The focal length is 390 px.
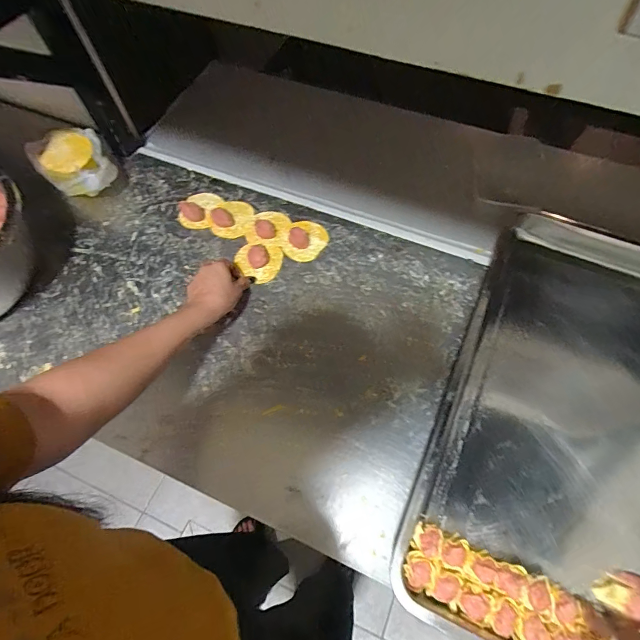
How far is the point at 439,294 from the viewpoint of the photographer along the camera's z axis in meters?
0.610

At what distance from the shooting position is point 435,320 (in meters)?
0.590

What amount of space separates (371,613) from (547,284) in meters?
1.016

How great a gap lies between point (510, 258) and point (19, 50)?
82.6 cm

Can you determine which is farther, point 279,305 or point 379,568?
point 279,305

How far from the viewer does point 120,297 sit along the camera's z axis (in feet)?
2.090

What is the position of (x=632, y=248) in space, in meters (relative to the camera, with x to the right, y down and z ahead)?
(0.487, -0.112, 0.581)

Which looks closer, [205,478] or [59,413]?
[59,413]

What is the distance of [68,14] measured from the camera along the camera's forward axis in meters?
0.672

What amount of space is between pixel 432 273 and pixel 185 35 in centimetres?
56.2

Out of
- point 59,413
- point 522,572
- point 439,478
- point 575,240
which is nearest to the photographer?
point 59,413

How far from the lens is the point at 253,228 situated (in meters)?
0.666

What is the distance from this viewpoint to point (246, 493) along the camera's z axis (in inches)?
19.59

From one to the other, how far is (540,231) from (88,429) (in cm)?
68.3

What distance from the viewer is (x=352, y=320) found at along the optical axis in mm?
592

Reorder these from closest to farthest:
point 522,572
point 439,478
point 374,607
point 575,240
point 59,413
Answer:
point 59,413
point 522,572
point 439,478
point 575,240
point 374,607

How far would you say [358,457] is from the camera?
0.506 metres

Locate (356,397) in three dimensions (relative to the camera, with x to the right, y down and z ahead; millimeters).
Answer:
(52, 108, 539)

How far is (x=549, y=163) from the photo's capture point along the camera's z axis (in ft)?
2.356

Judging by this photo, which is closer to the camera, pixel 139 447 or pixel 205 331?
pixel 139 447

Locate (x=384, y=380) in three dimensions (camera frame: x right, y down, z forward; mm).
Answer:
(92, 86, 547)

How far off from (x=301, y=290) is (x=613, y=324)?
21.01 inches

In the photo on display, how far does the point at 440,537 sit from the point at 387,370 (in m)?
0.214
